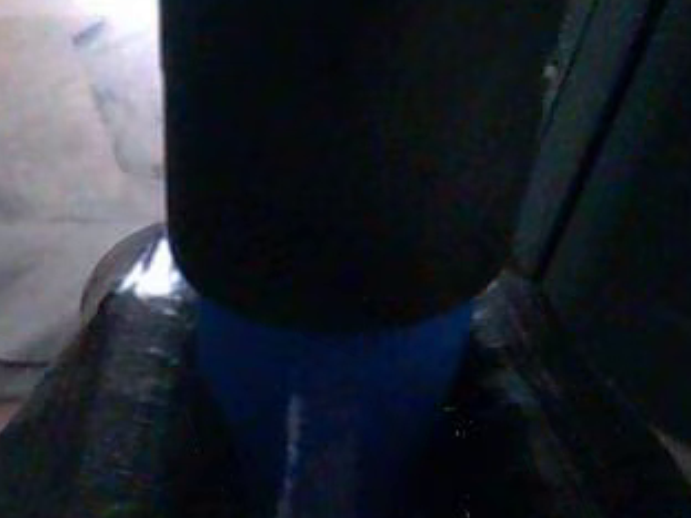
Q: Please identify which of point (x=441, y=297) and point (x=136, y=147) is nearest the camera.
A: Closer: point (x=441, y=297)
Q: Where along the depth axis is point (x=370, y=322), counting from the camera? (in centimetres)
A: The depth is 6.1 centimeters.
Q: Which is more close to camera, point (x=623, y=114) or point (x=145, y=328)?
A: Closer: point (x=145, y=328)
